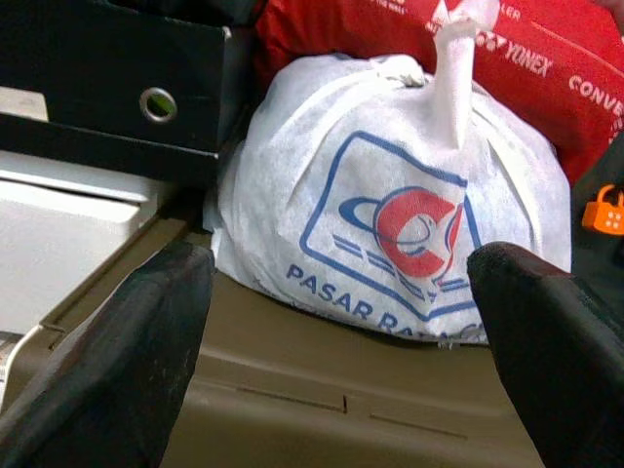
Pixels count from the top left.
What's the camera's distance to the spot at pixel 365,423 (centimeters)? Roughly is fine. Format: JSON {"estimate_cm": 23}
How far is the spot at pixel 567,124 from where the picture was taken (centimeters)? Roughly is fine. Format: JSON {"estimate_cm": 34}
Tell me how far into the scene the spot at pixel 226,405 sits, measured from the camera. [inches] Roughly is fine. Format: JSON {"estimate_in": 9}
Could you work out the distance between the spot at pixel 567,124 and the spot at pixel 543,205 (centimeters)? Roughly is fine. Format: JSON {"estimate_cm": 9}
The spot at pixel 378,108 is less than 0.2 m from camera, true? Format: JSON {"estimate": false}
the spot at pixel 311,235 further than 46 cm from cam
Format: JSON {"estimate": false}
